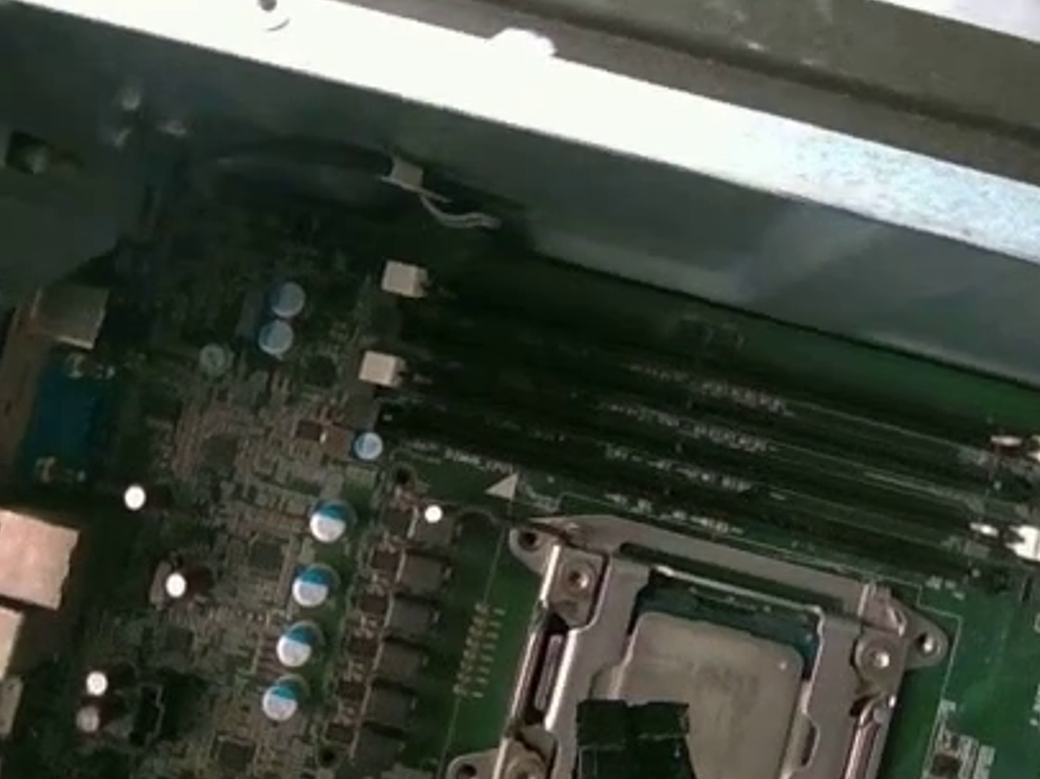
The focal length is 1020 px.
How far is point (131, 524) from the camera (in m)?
0.231
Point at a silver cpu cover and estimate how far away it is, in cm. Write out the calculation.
Position in the image: (790, 703)
Edge pixels: (524, 656), (882, 744)
Apparent size = sqrt((882 - 524)**2 + (744 - 656)**2) = 369 px
True size ~ 8.2 cm
Depth = focal length * true size / apparent size = 1020 * 8.2 / 369 = 22.7 cm
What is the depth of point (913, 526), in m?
0.231
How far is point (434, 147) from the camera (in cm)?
17.9
